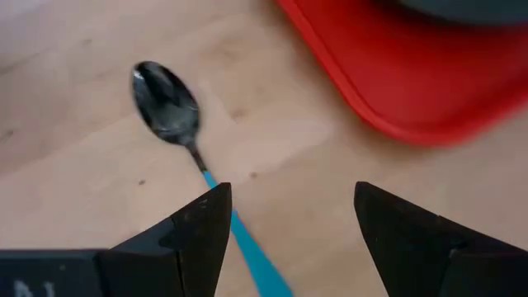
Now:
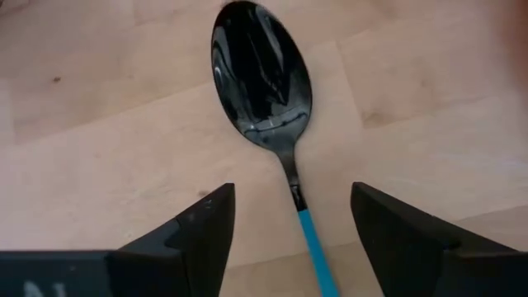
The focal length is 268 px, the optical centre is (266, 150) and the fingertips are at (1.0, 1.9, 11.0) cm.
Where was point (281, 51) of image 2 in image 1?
[172, 85]
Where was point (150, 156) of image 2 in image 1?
[99, 167]
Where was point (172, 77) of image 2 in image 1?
[105, 115]
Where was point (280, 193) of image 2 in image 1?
[191, 171]
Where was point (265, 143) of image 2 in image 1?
[175, 140]
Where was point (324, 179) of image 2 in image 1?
[216, 153]
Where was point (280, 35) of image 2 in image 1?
[170, 76]
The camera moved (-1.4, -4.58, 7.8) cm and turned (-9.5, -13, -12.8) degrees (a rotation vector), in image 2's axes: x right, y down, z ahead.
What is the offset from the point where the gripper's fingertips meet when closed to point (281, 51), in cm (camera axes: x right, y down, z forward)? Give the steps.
Match in image 1: (172, 85)
Lens distortion: small
With the camera's turn undone = (172, 85) rotated by (9.5, 13, 12.8) degrees = (254, 27)
Shift in x = 254 - 281 = -27 px
Pixels from centre = 254 - 266 = -12 px
Depth = (focal length × move right - pixels from centre × move ahead) / shift = (268 × (-1.4) - (-12) × 7.8) / (-27) = (-375.2 - (-93.6)) / (-27) = -281.6 / (-27) = 10.4 cm
Right of the camera = (x - centre x) × depth / focal length = (281 - 266) × 10.4 / 268 = 0.6 cm
Down from the camera = (y - centre y) × depth / focal length = (51 - 150) × 10.4 / 268 = -3.8 cm
Offset = (right, down, depth) - fingertips = (0.6, -3.8, 10.4) - (1.0, 1.9, 11.0) = (-0.4, -5.7, -0.6) cm
Between the fingers? no
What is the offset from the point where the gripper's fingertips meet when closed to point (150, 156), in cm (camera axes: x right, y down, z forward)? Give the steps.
Match in image 1: (99, 167)
Lens distortion: small
With the camera's turn undone = (99, 167) rotated by (9.5, 13, 12.8) degrees = (177, 95)
Shift in y = 95 - 156 = -61 px
Pixels from centre = 95 - 150 = -55 px
Depth = (focal length × move down - pixels from centre × move ahead) / shift = (268 × (-4.58) - (-55) × 7.8) / (-61) = (-1227.44 - (-429)) / (-61) = -798.44 / (-61) = 13.1 cm
Right of the camera = (x - centre x) × depth / focal length = (150 - 266) × 13.1 / 268 = -5.7 cm
Down from the camera = (y - centre y) × depth / focal length = (156 - 150) × 13.1 / 268 = 0.3 cm
Offset = (right, down, depth) - fingertips = (-5.7, 0.3, 13.1) - (1.0, 1.9, 11.0) = (-6.7, -1.6, 2.1) cm
Between the fingers? no
